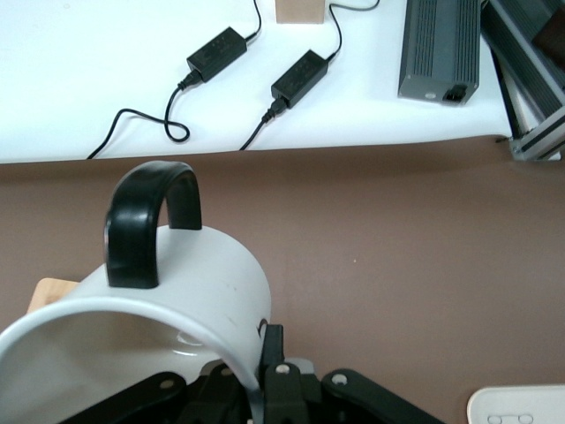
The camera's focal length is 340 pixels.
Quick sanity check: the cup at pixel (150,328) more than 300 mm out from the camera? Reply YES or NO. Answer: NO
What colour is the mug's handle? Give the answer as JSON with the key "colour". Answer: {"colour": "black"}
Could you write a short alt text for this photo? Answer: A gripper holds a tipped mug over a brown surface, with power adapters and cables on a white surface behind.
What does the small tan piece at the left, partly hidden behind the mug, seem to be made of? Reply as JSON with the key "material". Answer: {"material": "wood"}
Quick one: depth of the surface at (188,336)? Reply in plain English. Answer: Approximately 198 mm.
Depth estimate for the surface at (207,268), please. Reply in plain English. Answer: Somewhere near 130 mm.
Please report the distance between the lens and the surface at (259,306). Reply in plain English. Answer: Approximately 142 mm.
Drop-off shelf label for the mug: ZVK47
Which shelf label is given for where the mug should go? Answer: The mug should go to the shelf labelled ZVK47.
